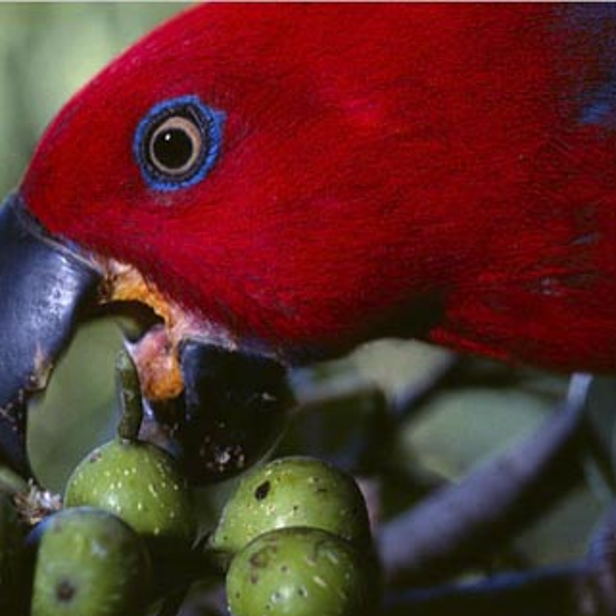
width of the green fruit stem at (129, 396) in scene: 3 mm
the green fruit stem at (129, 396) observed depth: 266 mm
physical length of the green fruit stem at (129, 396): 12 mm
